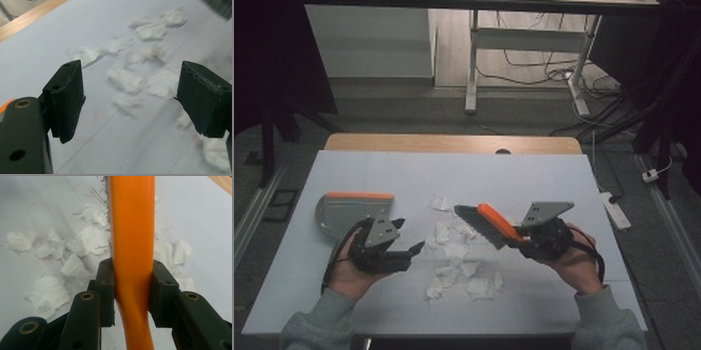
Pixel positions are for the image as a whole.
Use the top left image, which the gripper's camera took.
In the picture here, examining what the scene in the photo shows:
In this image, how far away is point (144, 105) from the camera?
0.734 ft

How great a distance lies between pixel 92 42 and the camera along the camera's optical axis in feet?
1.016

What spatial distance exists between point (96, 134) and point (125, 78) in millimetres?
87

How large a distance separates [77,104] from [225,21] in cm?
31.3

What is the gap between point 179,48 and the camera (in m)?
0.269

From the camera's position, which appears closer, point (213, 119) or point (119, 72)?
point (213, 119)

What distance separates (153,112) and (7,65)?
0.275 m

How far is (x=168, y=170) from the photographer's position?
17.7 centimetres

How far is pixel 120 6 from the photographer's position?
1.185ft

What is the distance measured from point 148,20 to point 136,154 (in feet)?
0.790

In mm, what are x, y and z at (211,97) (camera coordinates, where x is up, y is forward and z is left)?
(-5, 79, -46)

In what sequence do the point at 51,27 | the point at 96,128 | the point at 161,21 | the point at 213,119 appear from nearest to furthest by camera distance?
1. the point at 213,119
2. the point at 96,128
3. the point at 161,21
4. the point at 51,27

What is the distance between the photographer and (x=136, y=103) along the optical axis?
0.744 ft

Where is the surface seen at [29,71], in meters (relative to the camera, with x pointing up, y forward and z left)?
(0.027, 0.294, 0.149)

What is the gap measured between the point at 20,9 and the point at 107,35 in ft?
5.793

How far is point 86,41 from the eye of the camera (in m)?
0.315

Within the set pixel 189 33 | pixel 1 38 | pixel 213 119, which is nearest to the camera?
pixel 213 119

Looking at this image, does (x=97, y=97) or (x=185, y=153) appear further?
(x=97, y=97)

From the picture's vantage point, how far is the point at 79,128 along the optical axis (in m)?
0.221

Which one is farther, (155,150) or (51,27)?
(51,27)

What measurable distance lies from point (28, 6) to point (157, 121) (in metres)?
1.942

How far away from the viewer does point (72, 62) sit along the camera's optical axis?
109 millimetres

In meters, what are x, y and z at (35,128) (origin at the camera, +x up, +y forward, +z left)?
(-0.016, 0.063, 0.030)
